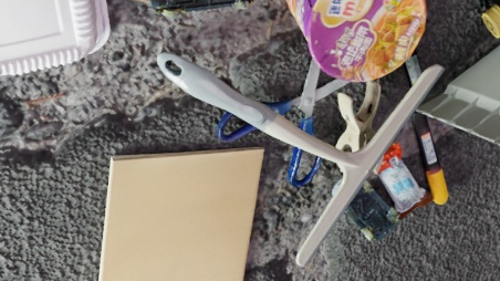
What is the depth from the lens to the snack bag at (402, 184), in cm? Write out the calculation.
Opposite edges: (389, 146), (424, 205)
True size across the line of sight ≈ 7.2 cm
Apparent size = √((424 - 389)² + (205 - 146)²) = 69 px
Focal length ≈ 1020 px
Depth = focal length × true size / apparent size = 1020 × 7.2 / 69 = 106.4 cm
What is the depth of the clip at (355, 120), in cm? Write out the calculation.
Opposite edges: (366, 81), (365, 144)
True size across the line of sight ≈ 6.3 cm
Apparent size = √((366 - 365)² + (144 - 81)²) = 63 px
Depth = focal length × true size / apparent size = 1020 × 6.3 / 63 = 102.0 cm
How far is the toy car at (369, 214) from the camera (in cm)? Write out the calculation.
Opposite edges: (355, 195), (389, 233)
True size across the line of sight ≈ 5.4 cm
Apparent size = √((389 - 355)² + (233 - 195)²) = 51 px
Depth = focal length × true size / apparent size = 1020 × 5.4 / 51 = 108.0 cm
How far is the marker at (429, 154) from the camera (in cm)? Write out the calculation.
Opposite edges: (420, 115), (441, 205)
True size across the line of sight ≈ 9.9 cm
Apparent size = √((441 - 420)² + (205 - 115)²) = 92 px
Depth = focal length × true size / apparent size = 1020 × 9.9 / 92 = 109.8 cm
